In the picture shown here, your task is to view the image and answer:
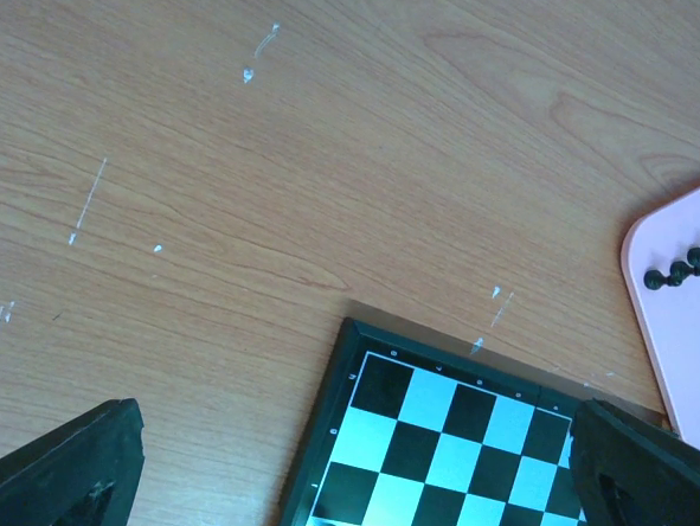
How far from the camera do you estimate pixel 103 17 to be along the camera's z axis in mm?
234

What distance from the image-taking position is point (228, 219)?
25.5 centimetres

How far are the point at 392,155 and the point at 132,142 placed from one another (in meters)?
0.147

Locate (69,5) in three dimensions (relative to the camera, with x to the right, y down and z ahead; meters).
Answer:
(-0.140, -0.128, 0.229)

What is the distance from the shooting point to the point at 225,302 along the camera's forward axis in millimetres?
255

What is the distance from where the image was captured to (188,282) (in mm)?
249

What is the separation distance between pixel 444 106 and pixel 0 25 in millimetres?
241

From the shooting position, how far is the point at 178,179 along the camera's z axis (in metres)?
0.247

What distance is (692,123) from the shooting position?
371 mm

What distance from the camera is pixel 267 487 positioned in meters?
0.264

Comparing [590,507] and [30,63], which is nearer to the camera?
[590,507]

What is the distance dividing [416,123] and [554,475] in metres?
0.252

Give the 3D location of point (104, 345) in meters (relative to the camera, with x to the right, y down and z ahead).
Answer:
(-0.125, 0.042, 0.236)

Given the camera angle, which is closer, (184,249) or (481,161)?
(184,249)

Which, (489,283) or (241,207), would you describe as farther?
(489,283)

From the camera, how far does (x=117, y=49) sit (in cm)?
23.6

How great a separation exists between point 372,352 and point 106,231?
0.511 ft

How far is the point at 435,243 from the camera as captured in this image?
11.69 inches

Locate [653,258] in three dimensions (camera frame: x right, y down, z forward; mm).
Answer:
(236, -3, 355)

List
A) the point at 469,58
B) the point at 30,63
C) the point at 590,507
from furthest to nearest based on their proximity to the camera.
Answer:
the point at 469,58 > the point at 30,63 > the point at 590,507

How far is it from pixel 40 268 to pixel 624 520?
0.824ft

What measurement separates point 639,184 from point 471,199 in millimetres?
152

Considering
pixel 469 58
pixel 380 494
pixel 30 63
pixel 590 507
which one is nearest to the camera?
pixel 590 507
